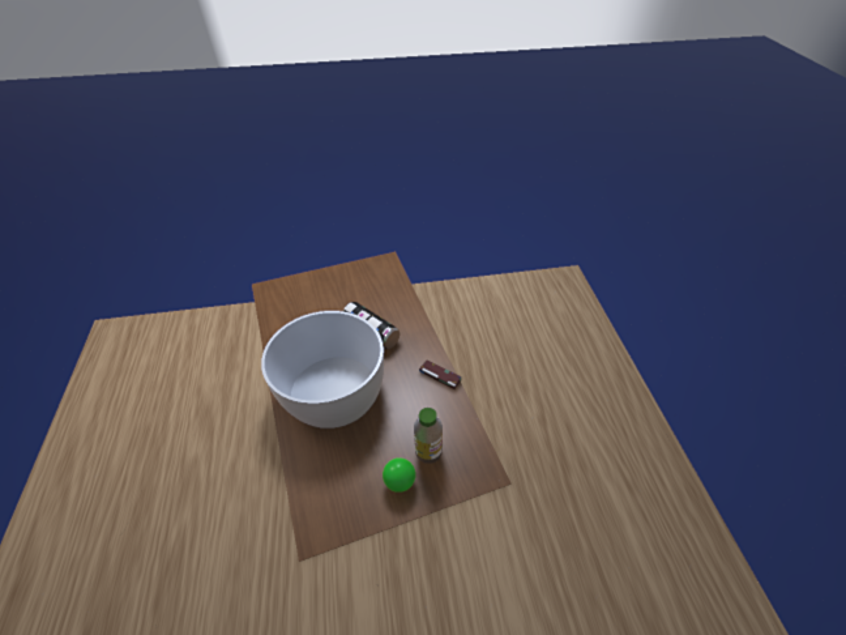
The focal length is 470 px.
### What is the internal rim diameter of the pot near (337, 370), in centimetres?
20.9 centimeters

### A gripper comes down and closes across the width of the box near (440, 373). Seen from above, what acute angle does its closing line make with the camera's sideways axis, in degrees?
56 deg

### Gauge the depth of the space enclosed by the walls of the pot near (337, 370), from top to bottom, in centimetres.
11.4 centimeters

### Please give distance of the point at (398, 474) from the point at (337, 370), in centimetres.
29.9 centimeters

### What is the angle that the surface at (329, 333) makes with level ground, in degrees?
81 deg

